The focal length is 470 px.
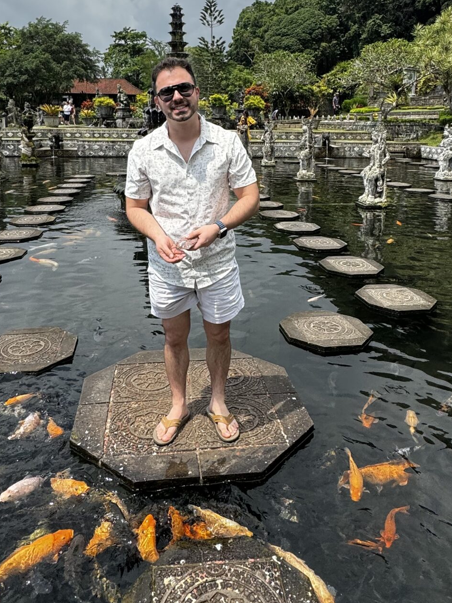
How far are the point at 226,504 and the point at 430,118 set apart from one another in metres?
33.7

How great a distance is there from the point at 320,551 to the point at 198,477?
77 centimetres

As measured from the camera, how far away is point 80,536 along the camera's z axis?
2778 mm

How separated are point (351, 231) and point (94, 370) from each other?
20.4 ft

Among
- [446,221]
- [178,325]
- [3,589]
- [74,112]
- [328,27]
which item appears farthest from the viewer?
[328,27]

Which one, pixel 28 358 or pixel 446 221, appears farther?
pixel 446 221

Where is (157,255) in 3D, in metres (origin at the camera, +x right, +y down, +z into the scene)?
(-0.42, -0.31, 2.86)

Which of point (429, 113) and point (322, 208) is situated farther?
point (429, 113)

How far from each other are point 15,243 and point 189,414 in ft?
19.0

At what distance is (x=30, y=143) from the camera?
1976 centimetres

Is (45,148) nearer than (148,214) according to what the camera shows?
No

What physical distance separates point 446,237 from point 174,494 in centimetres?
734

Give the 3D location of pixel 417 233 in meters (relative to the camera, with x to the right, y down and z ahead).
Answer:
(3.57, -1.35, 8.82)

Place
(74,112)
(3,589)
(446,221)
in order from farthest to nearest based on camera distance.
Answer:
1. (74,112)
2. (446,221)
3. (3,589)

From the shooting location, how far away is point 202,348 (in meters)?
4.66

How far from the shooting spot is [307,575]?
2.61 meters

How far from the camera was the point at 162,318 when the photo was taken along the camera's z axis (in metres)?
2.90

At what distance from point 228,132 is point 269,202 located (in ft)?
28.6

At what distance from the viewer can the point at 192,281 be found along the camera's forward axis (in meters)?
2.83

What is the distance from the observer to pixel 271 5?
66985mm

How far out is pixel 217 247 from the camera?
2.76 meters

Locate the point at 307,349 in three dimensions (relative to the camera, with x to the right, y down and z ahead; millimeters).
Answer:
(767, 396, 4712)

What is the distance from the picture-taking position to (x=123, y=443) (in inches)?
132
